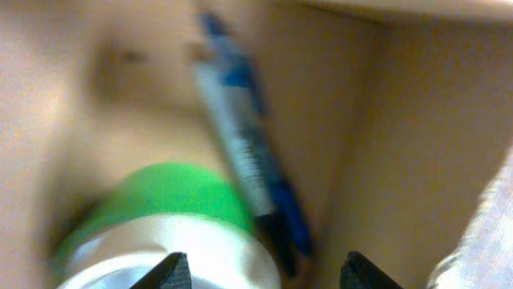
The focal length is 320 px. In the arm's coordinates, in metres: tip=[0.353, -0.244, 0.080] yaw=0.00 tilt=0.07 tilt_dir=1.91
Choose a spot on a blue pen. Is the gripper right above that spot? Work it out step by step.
Blue pen: at (238, 77)
Where the gripper would land: (274, 158)
Error right in the picture: about -0.018 m
Error up in the picture: about 0.042 m
Picture right, in the arm's axes = (cos(yaw), sin(yaw)) = (cos(0.00), sin(0.00)) = (1.000, 0.000)
Picture up, in the arm's axes = (-sin(yaw), cos(yaw)) = (0.000, 1.000)
Move = error right * picture right + error up * picture up = -0.018 * (1.000, 0.000) + 0.042 * (0.000, 1.000) = (-0.018, 0.042) m
Target = tip + move = (0.353, -0.244) + (-0.018, 0.042) = (0.335, -0.202) m
Distance to move = sqrt((-0.018)^2 + 0.042^2) = 0.046 m
Lined up (within 0.02 m)? 0.046 >= 0.02, so no
